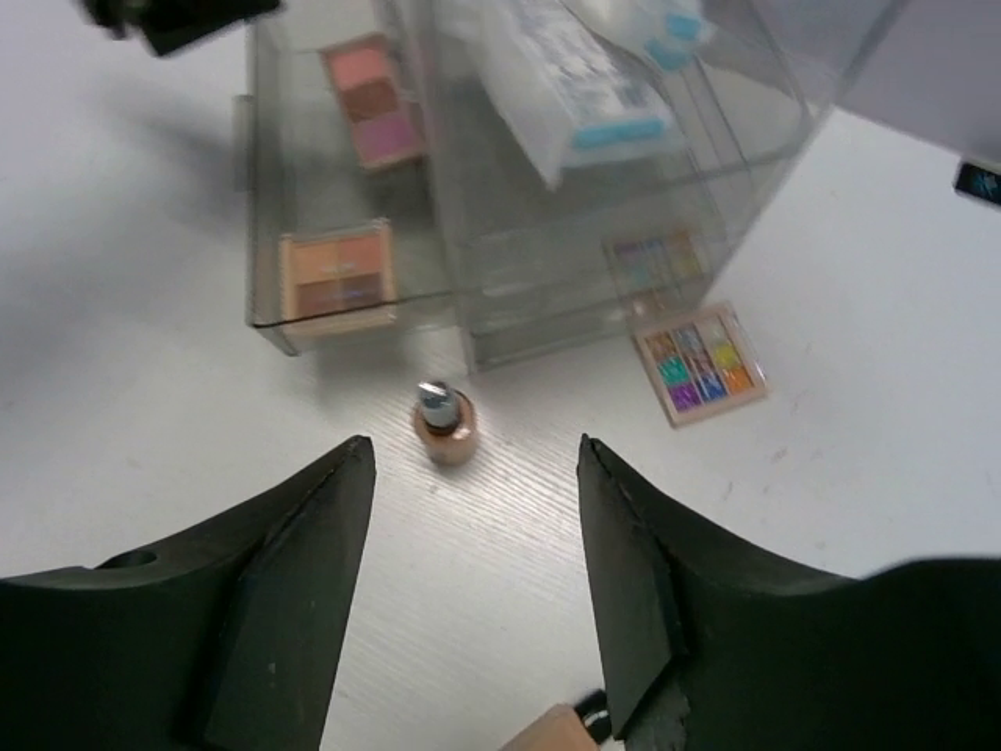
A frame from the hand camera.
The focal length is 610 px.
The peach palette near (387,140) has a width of 4.0cm.
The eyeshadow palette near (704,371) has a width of 7.1cm.
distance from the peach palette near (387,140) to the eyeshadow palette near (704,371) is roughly 26.2cm
